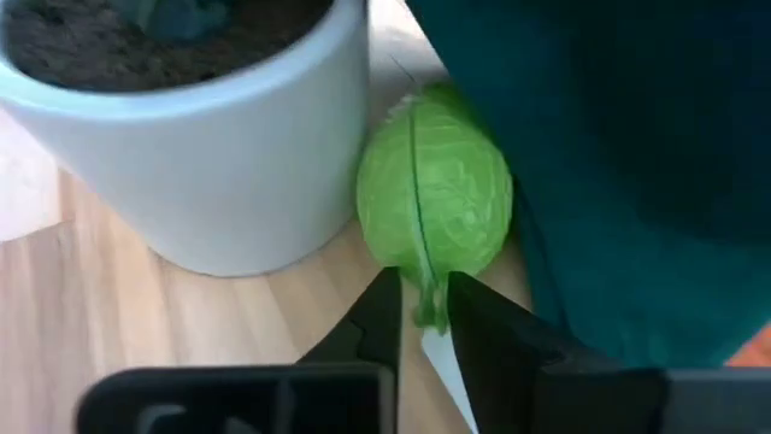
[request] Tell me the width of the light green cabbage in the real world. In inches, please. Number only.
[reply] 1.9
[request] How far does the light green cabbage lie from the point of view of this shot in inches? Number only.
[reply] 4.2
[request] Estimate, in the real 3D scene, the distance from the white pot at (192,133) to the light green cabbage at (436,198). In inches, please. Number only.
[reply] 2.4
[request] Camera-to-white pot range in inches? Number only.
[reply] 3.2
